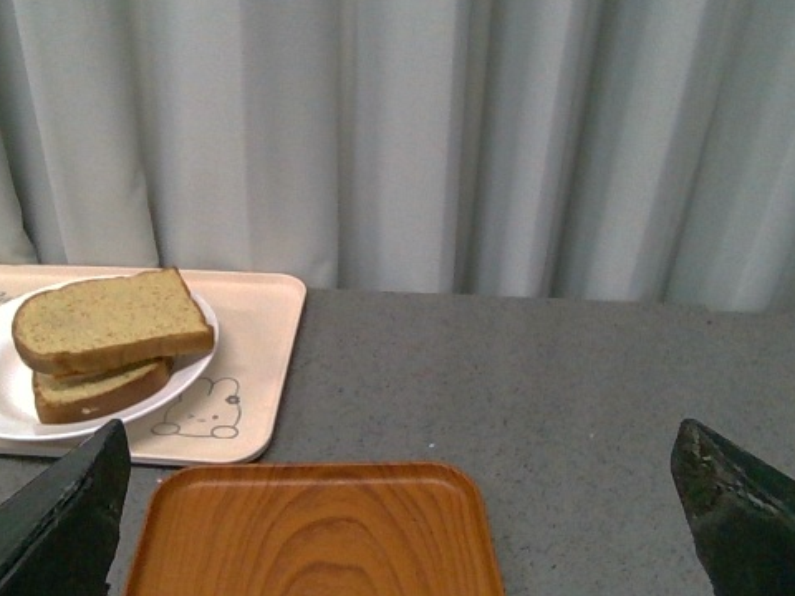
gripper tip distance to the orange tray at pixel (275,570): 337 mm
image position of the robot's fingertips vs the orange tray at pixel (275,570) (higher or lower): higher
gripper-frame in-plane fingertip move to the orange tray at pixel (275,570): 44 mm to the left, then 279 mm down
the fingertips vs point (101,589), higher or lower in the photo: higher
